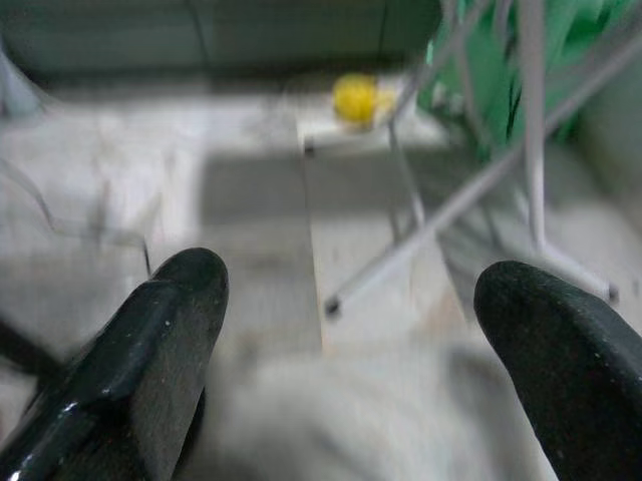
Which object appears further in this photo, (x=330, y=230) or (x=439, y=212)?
(x=330, y=230)

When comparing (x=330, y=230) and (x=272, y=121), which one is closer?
(x=330, y=230)

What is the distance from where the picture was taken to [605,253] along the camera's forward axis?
3.040ft

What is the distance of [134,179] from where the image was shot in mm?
996

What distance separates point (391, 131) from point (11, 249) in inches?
34.10

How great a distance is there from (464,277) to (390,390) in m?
0.298

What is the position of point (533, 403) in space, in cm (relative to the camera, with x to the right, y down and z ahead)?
(4.1, 3.2, 8.0)

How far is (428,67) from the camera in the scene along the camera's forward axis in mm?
835

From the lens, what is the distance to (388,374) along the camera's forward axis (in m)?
0.759

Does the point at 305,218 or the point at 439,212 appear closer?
the point at 439,212

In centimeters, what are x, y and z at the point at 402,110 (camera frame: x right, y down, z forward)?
(17.4, -29.3, 92.7)

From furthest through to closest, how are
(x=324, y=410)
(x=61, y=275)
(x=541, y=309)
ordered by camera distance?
(x=61, y=275) > (x=324, y=410) > (x=541, y=309)

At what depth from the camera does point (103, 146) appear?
3.465 feet

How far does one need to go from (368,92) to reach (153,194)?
2.021 feet

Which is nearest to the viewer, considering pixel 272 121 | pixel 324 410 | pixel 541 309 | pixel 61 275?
pixel 541 309

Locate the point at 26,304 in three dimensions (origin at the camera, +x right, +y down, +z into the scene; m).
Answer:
(-0.596, 0.128, 0.807)

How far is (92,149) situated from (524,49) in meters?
1.012

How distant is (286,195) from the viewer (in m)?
0.987

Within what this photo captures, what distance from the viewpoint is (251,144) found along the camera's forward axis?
1085 millimetres

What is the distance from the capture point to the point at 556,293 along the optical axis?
76 millimetres

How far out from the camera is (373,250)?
0.910 m

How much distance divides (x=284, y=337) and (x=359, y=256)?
242mm

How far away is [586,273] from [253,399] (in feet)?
2.264
